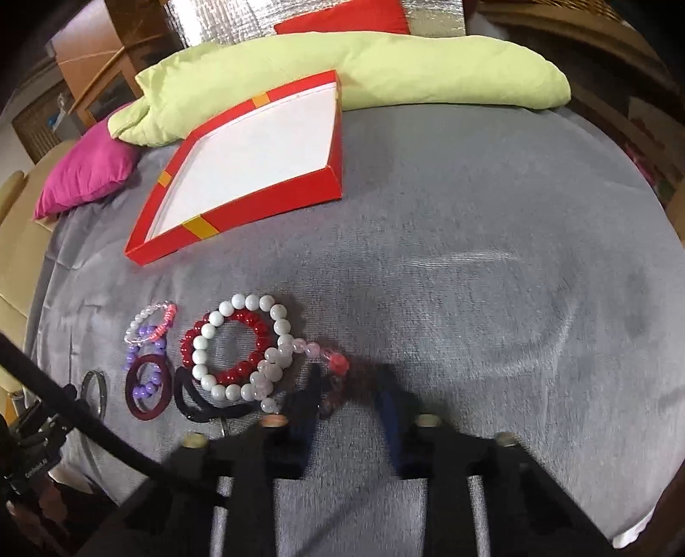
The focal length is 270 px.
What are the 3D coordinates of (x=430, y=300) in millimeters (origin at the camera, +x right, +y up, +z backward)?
(48, -11, -139)

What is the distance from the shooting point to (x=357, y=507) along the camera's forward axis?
0.091 metres

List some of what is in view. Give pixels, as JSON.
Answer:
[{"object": "blurred pink-red bead strand", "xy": [334, 363]}, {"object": "black hair tie", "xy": [200, 405]}, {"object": "maroon ring", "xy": [147, 387]}]

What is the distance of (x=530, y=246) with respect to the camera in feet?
0.474

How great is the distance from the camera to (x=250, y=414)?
0.124 meters

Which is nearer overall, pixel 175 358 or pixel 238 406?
pixel 238 406

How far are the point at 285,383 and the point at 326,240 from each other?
0.097m

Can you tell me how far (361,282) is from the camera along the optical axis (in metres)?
0.155

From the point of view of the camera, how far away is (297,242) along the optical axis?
18.5 cm

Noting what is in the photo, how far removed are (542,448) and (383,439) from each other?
8.7 cm

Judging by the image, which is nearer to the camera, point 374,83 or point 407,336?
point 407,336

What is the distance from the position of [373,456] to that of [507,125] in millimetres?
369

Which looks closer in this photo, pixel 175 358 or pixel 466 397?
pixel 466 397

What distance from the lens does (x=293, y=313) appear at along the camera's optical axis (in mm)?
154

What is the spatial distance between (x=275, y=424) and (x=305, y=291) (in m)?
0.094

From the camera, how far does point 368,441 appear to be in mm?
108

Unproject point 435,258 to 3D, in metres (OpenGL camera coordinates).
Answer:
(0.056, 0.013, -0.154)

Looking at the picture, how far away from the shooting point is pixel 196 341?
0.461ft
